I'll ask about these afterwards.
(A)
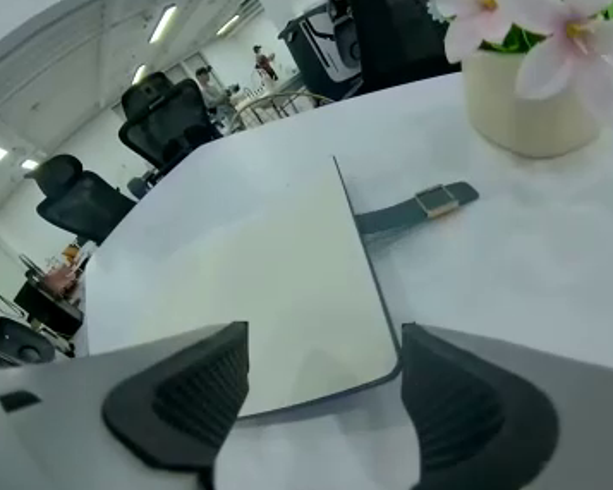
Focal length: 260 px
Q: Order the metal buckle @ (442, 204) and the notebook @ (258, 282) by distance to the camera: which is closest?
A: The metal buckle
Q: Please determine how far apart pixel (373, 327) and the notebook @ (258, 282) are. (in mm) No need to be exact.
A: 116 mm
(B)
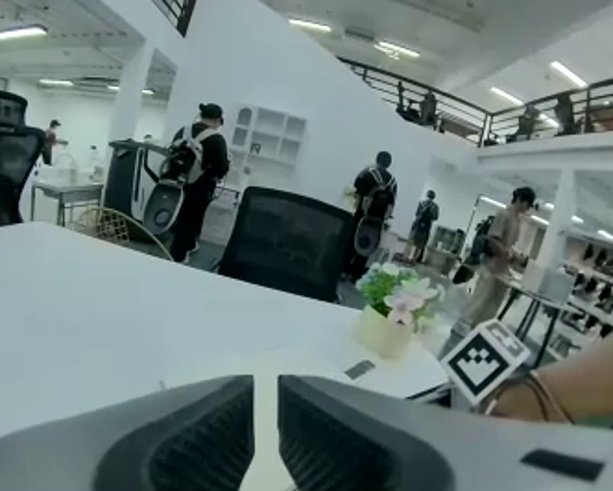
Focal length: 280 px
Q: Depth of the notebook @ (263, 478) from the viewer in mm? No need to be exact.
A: 244 mm
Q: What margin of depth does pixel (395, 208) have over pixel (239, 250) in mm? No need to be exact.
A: 2955 mm
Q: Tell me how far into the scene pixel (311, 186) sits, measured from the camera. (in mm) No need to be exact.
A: 3835 mm
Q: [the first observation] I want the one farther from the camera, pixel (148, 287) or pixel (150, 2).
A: Pixel (150, 2)
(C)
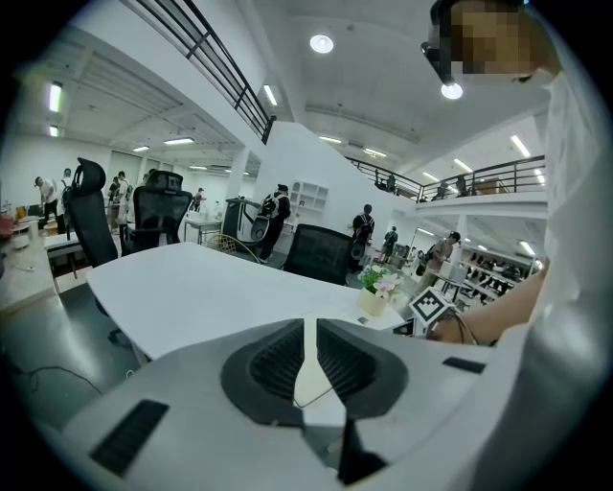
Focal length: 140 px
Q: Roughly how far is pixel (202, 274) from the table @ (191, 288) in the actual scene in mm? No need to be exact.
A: 109 mm
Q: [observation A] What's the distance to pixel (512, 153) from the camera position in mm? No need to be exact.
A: 166 mm
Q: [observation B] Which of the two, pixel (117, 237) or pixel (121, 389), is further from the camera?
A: Pixel (117, 237)
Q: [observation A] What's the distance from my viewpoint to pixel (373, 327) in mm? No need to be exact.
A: 148 mm
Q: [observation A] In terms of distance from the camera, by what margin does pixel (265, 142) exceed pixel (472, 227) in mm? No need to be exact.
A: 359 mm
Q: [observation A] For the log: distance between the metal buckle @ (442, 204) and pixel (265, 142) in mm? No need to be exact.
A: 430 mm
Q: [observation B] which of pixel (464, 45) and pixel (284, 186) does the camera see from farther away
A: Pixel (464, 45)
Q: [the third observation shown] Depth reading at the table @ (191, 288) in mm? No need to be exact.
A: 390 mm
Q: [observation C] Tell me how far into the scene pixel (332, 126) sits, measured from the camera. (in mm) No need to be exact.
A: 5795 mm
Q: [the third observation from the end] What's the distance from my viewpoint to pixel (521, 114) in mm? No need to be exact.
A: 134 mm
